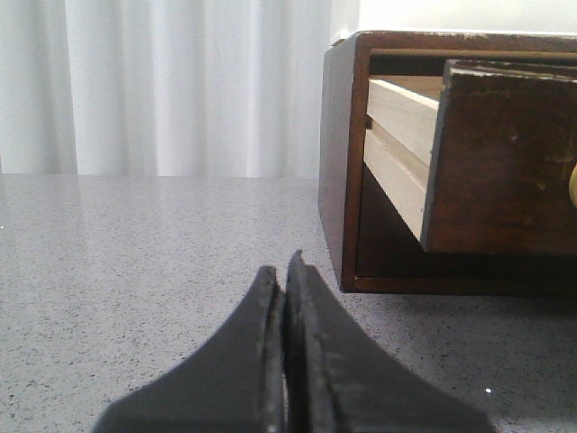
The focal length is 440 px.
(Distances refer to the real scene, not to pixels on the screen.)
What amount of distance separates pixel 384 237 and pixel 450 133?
0.658 feet

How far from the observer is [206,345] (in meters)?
0.076

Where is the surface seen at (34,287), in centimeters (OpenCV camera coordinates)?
(-22.1, 7.9, 38.7)

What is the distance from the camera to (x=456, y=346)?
30.8 cm

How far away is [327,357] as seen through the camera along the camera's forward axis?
69mm

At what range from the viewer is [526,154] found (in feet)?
0.583

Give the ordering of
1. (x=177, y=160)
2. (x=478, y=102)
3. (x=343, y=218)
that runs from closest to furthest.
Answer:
(x=478, y=102)
(x=343, y=218)
(x=177, y=160)

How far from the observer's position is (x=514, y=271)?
0.376 m

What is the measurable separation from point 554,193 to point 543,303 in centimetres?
23.0

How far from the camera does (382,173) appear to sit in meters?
0.286

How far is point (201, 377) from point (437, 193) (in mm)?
144

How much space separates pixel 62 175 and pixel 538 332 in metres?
0.793

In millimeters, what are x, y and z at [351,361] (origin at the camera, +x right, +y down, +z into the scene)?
(10, 25, 69)

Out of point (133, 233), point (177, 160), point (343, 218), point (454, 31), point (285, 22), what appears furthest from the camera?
point (177, 160)

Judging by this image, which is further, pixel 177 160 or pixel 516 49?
pixel 177 160

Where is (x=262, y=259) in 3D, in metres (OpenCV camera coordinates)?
(-0.027, 0.064, 0.450)

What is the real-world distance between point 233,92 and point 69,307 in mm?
499

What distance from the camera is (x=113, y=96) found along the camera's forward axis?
76.4 cm

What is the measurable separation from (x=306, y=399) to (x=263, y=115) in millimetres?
734

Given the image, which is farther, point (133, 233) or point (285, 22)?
point (285, 22)

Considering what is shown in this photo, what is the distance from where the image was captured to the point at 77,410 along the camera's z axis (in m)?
0.245

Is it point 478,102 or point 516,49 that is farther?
point 516,49

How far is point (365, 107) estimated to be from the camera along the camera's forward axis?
13.44 inches
